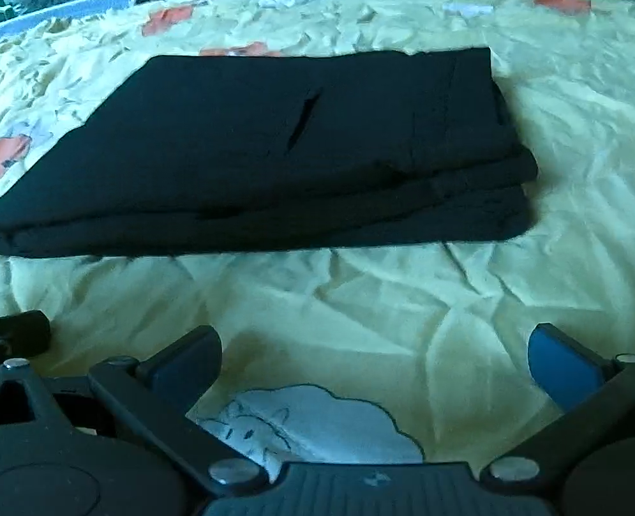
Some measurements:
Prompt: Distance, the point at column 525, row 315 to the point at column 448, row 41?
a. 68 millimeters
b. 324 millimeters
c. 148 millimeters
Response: b

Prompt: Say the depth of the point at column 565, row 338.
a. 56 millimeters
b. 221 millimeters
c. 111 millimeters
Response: c

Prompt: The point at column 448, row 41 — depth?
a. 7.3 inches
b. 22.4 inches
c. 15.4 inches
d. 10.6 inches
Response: c

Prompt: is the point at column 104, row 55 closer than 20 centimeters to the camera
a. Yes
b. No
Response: b

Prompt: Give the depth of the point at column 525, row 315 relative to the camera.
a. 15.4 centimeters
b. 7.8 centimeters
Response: a

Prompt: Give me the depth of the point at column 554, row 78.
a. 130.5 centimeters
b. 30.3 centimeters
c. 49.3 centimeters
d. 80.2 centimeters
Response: b

